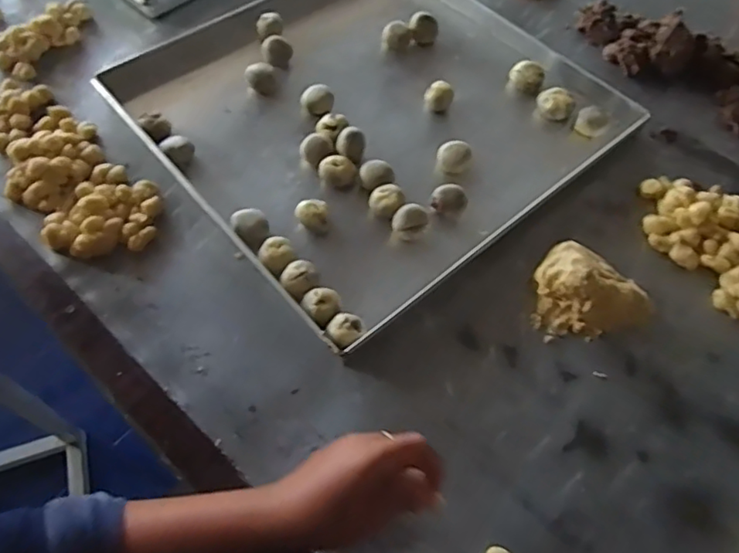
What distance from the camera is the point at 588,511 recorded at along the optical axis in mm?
497

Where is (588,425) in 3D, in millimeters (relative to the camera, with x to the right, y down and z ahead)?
(205, 139, 530)

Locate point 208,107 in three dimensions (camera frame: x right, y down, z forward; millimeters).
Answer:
(-211, -221, 744)

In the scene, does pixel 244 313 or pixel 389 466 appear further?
pixel 244 313

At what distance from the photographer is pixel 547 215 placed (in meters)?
0.65

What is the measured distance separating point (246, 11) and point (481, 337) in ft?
1.84

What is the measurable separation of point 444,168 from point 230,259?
27.4 cm

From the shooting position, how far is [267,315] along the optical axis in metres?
0.58

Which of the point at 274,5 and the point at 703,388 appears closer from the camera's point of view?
the point at 703,388

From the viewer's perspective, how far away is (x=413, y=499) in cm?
42.2

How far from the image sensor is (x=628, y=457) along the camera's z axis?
0.51 m

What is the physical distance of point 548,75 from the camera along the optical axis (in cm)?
79.6

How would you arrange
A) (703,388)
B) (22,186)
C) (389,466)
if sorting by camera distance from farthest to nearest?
(22,186) > (703,388) > (389,466)

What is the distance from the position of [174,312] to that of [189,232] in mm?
94

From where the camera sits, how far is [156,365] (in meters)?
0.55

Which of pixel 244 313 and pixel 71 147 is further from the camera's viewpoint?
pixel 71 147

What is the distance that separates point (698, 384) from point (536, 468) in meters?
0.20

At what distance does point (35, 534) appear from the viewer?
36.8 centimetres

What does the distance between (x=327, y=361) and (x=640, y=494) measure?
11.98 inches

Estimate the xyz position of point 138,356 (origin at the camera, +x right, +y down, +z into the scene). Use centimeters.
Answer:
(-22.3, 7.7, 54.9)

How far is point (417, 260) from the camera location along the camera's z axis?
626 mm

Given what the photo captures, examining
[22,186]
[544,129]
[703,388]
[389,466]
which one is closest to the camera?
[389,466]

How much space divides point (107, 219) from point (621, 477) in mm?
568
